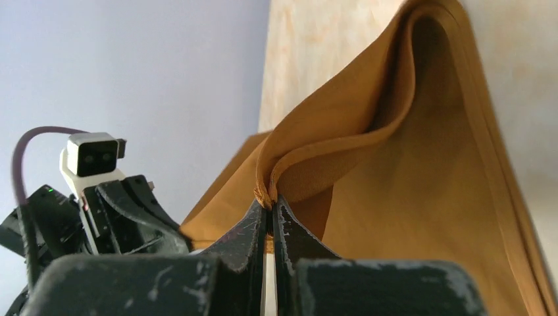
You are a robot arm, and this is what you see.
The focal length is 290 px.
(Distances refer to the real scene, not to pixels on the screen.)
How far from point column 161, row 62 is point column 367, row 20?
40.5 cm.
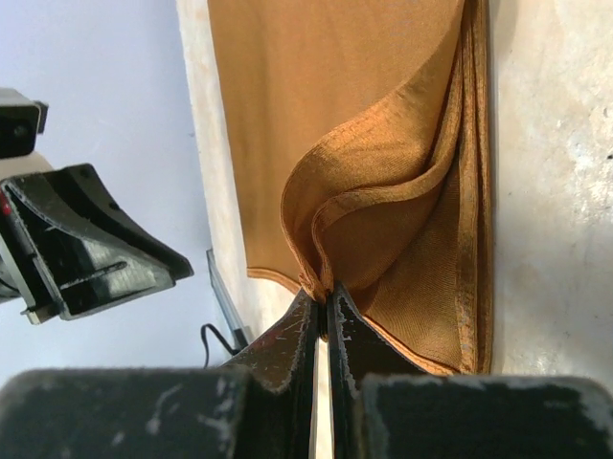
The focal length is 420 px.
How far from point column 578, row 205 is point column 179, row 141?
63.3 cm.
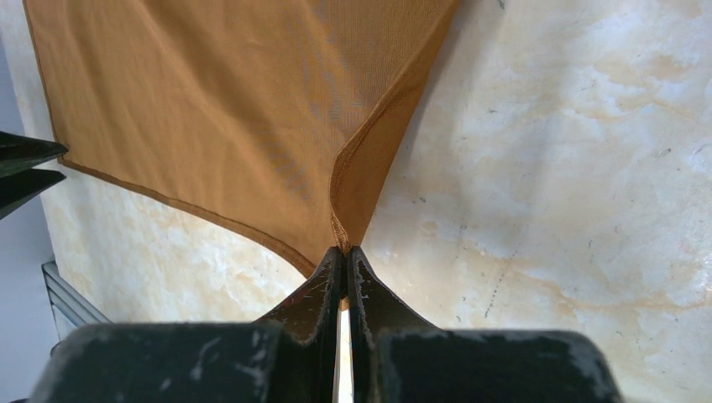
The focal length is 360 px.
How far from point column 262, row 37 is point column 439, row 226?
14.1 cm.
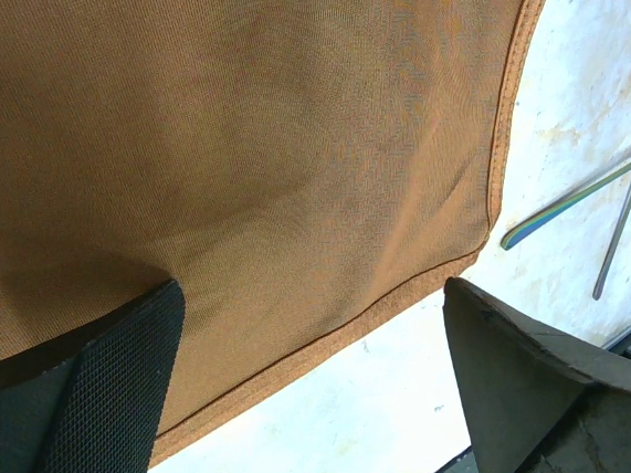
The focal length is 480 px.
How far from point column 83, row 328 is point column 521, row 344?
9.1 cm.
